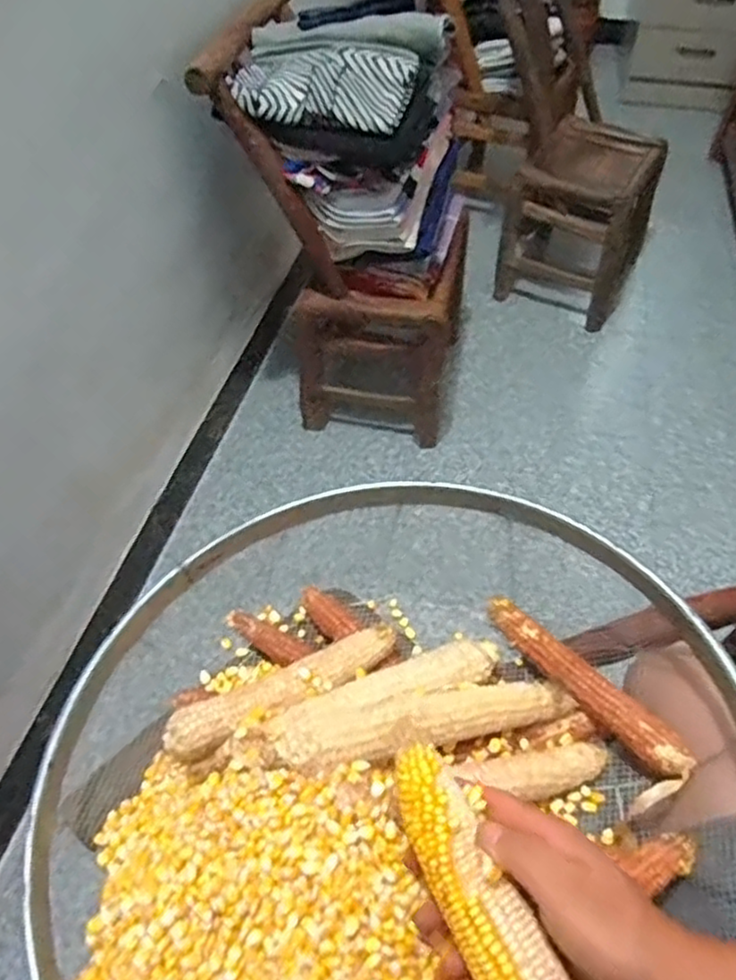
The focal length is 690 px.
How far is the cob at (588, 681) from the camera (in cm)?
57.2
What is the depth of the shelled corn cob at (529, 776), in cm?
53.5
